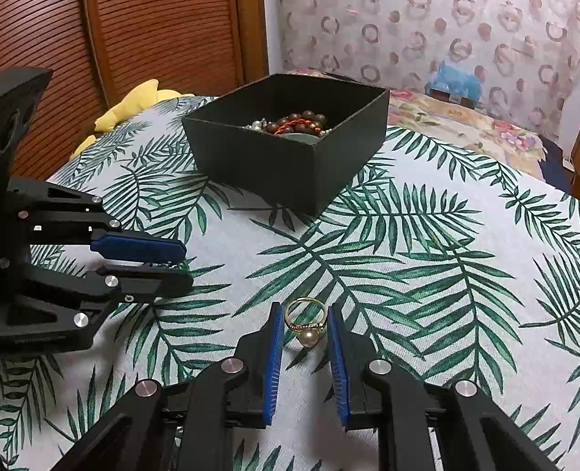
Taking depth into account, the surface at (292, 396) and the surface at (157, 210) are 177 mm apart.
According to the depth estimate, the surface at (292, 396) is 113 mm from the camera.
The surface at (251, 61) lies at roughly 1282 mm from the camera.
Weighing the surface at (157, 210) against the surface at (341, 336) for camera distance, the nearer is the surface at (341, 336).
